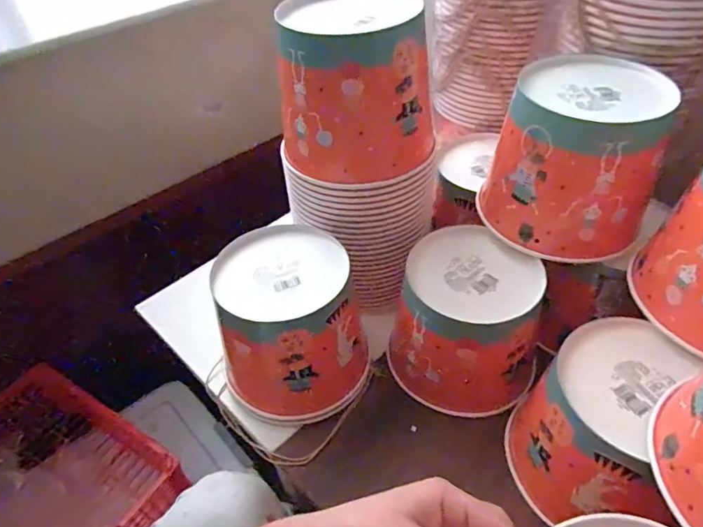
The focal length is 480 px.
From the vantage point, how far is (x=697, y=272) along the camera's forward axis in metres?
0.361

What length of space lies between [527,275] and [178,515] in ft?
1.212

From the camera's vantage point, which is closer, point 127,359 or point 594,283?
point 594,283

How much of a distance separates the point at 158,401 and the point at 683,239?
38.80 inches

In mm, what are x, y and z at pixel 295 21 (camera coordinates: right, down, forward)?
(-49, -214, 439)

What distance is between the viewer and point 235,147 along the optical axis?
991 millimetres

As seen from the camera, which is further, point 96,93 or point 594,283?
point 96,93

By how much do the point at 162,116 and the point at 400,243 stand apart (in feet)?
1.806

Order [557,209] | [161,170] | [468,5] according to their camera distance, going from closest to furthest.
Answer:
1. [557,209]
2. [468,5]
3. [161,170]

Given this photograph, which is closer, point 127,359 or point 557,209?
point 557,209

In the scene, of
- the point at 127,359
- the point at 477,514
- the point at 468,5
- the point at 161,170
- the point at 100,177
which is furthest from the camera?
the point at 127,359

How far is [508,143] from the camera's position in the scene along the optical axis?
0.456 metres

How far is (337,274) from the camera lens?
456mm

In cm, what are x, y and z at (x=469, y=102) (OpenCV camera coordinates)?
(15.6, -21.3, 64.4)

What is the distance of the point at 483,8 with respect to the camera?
0.561m

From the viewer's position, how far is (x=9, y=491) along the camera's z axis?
804 millimetres

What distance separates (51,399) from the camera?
3.012 feet

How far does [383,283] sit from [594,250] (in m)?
0.221

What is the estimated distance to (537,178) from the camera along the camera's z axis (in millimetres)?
432

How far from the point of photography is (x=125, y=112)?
2.643 ft

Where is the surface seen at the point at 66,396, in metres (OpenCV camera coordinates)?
(-0.550, 0.258, 0.936)

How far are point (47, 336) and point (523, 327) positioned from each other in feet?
2.620

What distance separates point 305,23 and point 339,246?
204 millimetres
